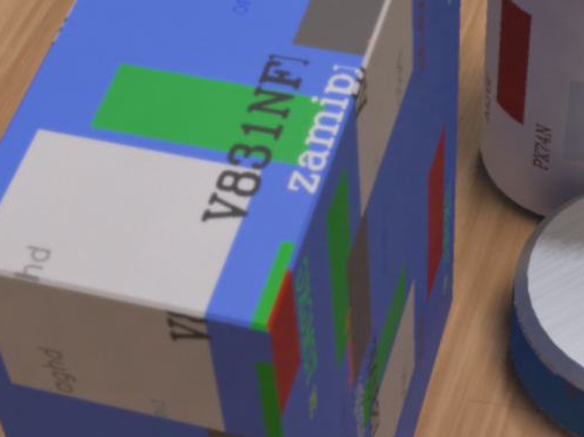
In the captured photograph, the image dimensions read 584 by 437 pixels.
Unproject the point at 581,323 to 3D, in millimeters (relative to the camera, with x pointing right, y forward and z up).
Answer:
(85, 470, -31)

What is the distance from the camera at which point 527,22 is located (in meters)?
0.472

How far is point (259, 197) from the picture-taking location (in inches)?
11.51

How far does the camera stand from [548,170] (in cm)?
51.5

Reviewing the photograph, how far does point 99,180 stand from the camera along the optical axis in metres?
0.297

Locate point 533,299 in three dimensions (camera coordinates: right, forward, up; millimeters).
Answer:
(72, 477, -24)

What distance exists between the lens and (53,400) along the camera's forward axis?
318 millimetres

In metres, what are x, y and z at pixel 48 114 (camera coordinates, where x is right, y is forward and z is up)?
(-0.047, 0.309, 0.020)

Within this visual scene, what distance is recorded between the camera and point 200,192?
0.294m

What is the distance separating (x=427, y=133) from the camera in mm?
404

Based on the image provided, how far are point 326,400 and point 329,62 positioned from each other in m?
0.074

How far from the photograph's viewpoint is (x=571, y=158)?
19.93 inches

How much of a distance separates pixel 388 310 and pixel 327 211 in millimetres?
97

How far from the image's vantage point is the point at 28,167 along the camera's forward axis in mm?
301
